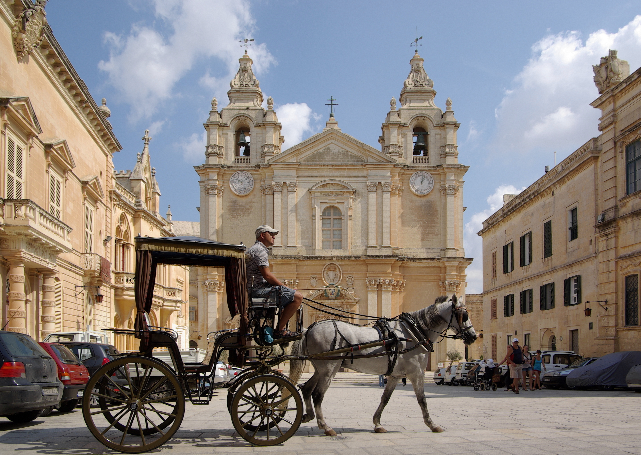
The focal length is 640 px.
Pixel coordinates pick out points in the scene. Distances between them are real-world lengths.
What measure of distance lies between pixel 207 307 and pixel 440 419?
1067 inches

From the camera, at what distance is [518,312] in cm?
3210

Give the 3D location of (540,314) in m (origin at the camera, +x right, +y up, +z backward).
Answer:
(10.01, -3.94, -29.10)

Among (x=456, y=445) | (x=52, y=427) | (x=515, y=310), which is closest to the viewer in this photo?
(x=456, y=445)

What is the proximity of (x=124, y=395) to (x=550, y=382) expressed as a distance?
16.3m

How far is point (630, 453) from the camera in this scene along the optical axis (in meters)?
6.70

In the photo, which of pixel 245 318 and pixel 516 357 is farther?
pixel 516 357

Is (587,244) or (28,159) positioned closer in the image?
(28,159)

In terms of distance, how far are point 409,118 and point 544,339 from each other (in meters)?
16.3

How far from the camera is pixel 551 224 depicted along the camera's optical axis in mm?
28142

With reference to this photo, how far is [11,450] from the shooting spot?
6.98m

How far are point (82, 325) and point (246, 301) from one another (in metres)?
16.8

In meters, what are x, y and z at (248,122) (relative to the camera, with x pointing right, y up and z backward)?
(-4.40, 6.36, -38.65)

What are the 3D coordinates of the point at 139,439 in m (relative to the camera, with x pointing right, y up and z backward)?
(-2.18, -2.55, -7.65)

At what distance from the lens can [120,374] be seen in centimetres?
756

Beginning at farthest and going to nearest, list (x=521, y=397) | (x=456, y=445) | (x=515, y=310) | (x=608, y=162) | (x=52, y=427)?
1. (x=515, y=310)
2. (x=608, y=162)
3. (x=521, y=397)
4. (x=52, y=427)
5. (x=456, y=445)

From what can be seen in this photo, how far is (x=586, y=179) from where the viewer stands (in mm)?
24195

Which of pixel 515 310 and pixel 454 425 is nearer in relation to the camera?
pixel 454 425

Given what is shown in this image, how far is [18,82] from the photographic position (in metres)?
16.7

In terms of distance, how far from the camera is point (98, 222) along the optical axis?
24920mm

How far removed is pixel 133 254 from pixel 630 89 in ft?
70.4

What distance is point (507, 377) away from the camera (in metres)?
20.0

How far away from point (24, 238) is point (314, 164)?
23.5m
